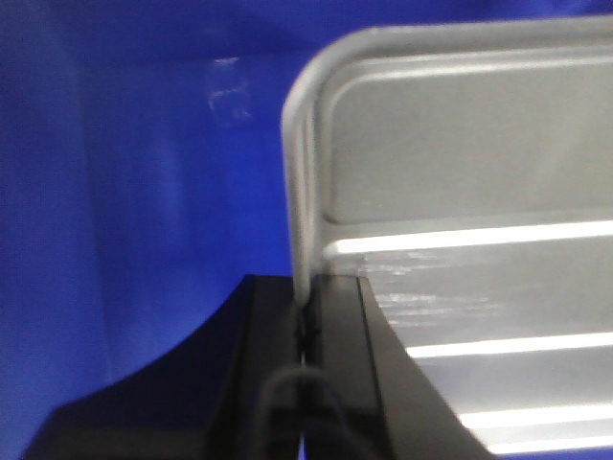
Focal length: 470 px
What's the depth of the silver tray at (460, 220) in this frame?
Around 0.156 meters.
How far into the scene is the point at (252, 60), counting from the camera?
Around 0.325 meters.
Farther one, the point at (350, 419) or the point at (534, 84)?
The point at (534, 84).
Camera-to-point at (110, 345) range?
Around 0.288 meters.
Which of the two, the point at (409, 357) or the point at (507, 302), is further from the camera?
The point at (507, 302).
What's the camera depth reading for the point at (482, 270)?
Around 0.170 meters.
